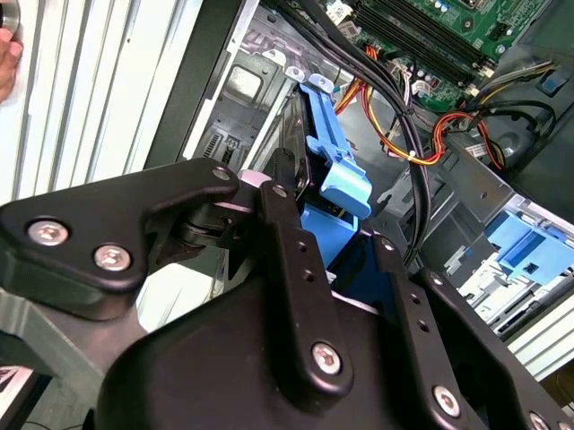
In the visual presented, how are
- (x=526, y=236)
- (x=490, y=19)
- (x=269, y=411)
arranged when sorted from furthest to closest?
(x=490, y=19) > (x=526, y=236) > (x=269, y=411)

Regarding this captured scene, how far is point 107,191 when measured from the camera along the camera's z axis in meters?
0.082

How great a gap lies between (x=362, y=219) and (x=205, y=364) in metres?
0.090

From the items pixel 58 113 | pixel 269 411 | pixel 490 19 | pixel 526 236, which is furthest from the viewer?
pixel 58 113

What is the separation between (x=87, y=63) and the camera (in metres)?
0.372

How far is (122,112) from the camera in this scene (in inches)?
15.75

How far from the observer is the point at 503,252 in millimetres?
278

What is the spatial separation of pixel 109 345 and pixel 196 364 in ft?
0.057

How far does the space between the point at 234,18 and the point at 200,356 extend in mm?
192

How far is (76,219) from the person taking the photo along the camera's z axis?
2.82 inches

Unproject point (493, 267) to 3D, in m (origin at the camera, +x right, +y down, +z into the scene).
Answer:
(0.176, 0.046, 0.299)

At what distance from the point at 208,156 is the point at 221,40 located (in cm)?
14.5

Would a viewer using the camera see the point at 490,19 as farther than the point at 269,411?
Yes

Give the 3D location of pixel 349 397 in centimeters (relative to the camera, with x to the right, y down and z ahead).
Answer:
(1.2, 3.5, 6.8)

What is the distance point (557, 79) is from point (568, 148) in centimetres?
7.3

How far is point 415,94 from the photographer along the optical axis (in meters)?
0.364

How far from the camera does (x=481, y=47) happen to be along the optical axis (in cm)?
34.3

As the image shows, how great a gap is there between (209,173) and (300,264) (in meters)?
0.043

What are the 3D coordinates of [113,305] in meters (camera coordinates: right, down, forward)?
(-0.032, 0.017, 0.066)

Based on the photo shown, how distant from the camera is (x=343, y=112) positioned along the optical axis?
15.53 inches

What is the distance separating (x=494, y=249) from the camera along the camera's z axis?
0.827ft

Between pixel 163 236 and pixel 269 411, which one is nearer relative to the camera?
pixel 269 411

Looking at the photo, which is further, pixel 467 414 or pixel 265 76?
pixel 265 76
